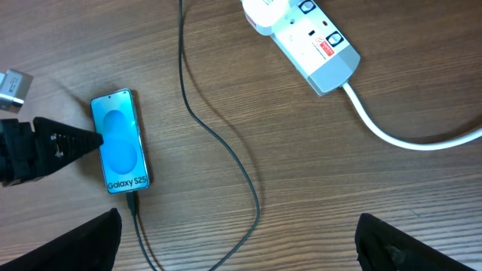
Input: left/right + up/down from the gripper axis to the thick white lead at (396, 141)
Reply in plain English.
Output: The alignment correction needed for the thick white lead at (396, 141) in the gripper frame is 191 mm to the right and 59 mm down.
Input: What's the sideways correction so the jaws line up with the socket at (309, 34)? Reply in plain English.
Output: The lateral offset of the socket at (309, 34) from the gripper fingertips is 86 mm to the right.
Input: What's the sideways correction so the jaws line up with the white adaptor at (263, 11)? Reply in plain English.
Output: The lateral offset of the white adaptor at (263, 11) from the gripper fingertips is 27 mm to the right.
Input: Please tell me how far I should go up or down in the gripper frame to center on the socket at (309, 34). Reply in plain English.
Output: In the end effector's frame, the vertical correction needed to align with the socket at (309, 34) is 59 mm up.
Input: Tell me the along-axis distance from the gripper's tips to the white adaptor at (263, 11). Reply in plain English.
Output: In the gripper's forward direction, the gap from the tips to the white adaptor at (263, 11) measures 243 mm.
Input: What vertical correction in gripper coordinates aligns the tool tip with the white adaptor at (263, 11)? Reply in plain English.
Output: In gripper coordinates, the vertical correction needed to align with the white adaptor at (263, 11) is 84 mm up.
